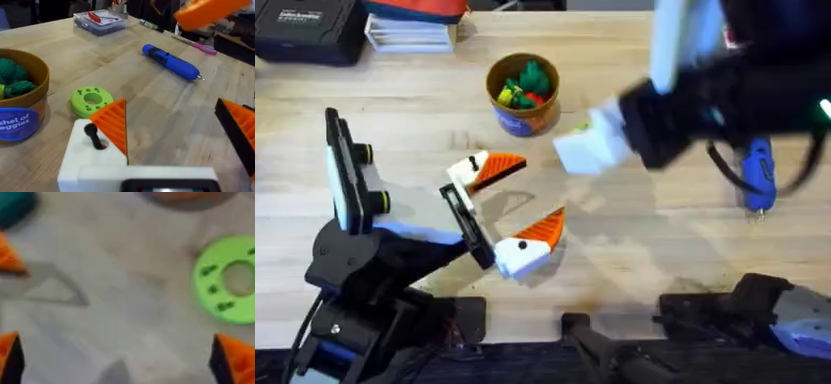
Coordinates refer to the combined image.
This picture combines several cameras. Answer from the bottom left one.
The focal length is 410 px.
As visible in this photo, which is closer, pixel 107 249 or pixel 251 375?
pixel 251 375

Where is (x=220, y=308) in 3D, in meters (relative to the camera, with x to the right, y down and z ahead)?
(0.092, 0.021, 0.407)

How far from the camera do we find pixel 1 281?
0.450 meters

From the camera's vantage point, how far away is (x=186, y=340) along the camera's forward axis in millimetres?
416

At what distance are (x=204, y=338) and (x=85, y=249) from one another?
0.159 metres

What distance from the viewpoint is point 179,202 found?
0.446 metres

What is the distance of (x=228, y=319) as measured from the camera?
399 mm

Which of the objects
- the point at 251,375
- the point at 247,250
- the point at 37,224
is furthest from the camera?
the point at 37,224

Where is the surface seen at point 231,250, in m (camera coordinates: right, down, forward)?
(0.102, -0.036, 0.411)

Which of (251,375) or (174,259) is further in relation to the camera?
(174,259)

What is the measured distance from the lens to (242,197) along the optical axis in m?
0.441

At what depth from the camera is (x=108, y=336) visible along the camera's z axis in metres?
0.426

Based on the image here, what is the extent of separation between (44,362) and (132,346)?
96mm

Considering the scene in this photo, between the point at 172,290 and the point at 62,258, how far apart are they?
12.4 centimetres

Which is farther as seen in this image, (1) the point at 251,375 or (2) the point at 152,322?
(2) the point at 152,322

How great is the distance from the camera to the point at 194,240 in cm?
43.7

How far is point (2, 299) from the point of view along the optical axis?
1.463 ft

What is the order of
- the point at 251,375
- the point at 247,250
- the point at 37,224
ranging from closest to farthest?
1. the point at 251,375
2. the point at 247,250
3. the point at 37,224

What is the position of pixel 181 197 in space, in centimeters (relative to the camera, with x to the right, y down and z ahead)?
(5.3, -9.0, 41.8)

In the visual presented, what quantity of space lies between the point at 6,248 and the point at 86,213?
0.182 meters

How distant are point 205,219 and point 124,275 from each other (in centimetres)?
10.3

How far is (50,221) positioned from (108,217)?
0.065 metres

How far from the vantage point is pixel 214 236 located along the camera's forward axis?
0.435 meters
